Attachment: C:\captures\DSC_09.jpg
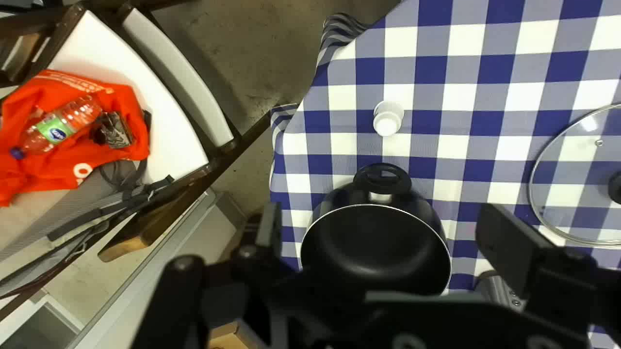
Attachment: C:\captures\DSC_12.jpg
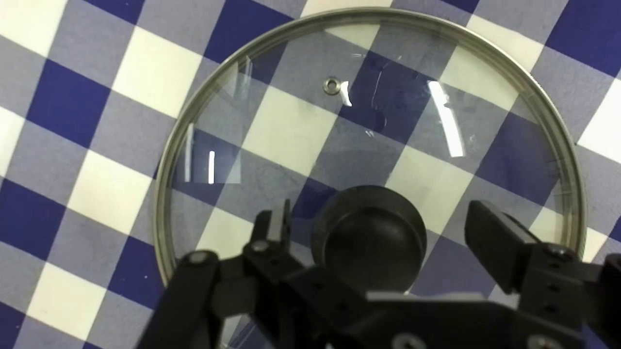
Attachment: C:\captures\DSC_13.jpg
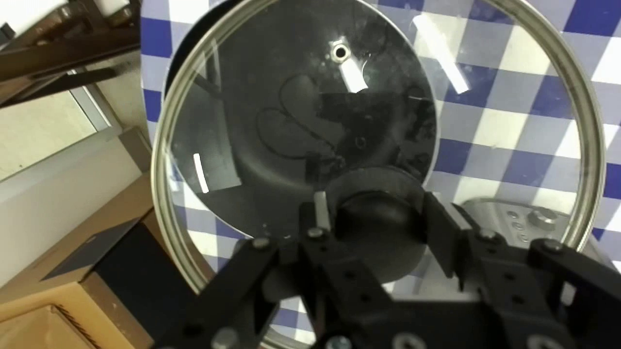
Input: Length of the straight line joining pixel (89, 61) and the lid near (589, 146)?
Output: approx. 809 millimetres
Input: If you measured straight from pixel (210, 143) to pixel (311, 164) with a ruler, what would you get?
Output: approx. 60 millimetres
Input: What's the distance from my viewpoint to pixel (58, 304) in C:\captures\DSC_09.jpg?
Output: approx. 2582 millimetres
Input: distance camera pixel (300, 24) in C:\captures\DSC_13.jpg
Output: approx. 186 millimetres
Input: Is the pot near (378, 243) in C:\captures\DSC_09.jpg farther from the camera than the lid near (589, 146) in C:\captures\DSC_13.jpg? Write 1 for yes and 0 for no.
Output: 1
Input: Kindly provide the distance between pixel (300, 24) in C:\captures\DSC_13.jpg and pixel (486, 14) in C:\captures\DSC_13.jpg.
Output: approx. 247 millimetres
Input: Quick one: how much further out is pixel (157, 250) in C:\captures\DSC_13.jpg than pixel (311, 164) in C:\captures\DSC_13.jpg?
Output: approx. 588 millimetres
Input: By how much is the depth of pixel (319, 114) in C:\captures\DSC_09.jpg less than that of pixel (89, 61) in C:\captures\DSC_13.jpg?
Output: 103 millimetres
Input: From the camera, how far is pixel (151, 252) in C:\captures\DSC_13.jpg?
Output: approx. 778 millimetres
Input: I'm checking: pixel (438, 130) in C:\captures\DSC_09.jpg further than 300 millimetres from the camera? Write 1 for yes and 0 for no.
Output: 1
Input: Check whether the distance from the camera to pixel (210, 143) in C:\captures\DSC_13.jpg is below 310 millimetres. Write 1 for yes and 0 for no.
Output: 1
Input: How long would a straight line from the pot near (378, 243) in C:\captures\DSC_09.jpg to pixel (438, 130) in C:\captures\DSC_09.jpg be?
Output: approx. 252 millimetres
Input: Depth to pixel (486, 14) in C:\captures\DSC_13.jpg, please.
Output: approx. 344 millimetres
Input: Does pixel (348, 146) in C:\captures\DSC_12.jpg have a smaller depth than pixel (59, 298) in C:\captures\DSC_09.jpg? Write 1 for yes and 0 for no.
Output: 1
